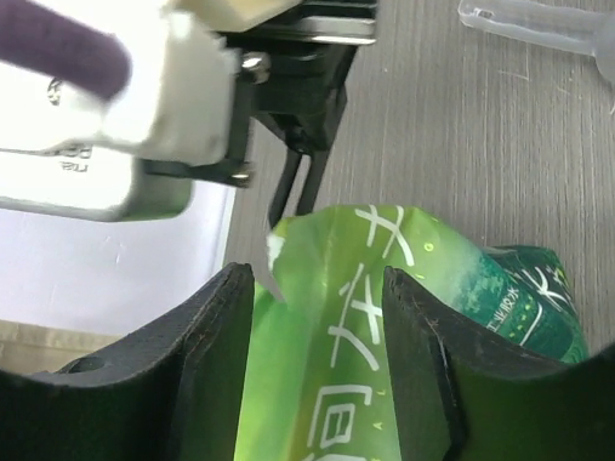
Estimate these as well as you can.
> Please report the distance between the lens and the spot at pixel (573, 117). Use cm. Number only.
32.8
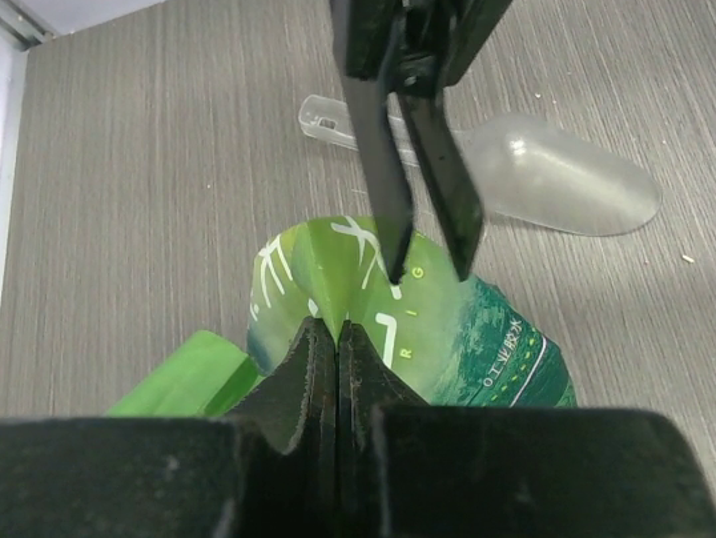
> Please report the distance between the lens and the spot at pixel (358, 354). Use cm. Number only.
11.1
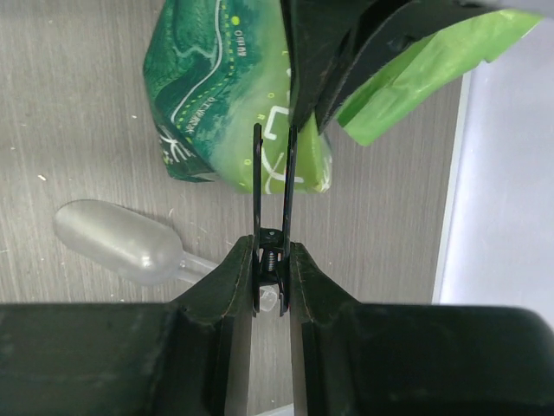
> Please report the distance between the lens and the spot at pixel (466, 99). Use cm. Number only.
47.0
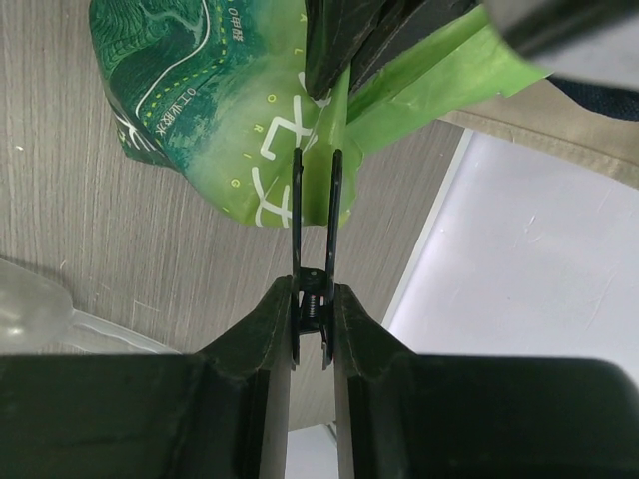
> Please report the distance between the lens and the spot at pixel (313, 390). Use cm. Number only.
55.5
